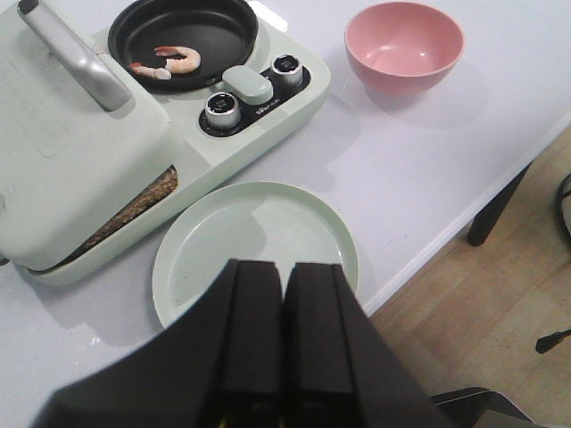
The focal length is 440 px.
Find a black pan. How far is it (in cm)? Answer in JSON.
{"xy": [219, 28], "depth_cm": 52.7}
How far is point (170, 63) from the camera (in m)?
0.480
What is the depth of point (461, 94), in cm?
52.8
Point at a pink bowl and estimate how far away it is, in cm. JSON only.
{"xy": [403, 45], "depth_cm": 54.4}
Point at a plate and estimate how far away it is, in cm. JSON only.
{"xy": [278, 223], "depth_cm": 43.2}
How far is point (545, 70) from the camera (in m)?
0.543
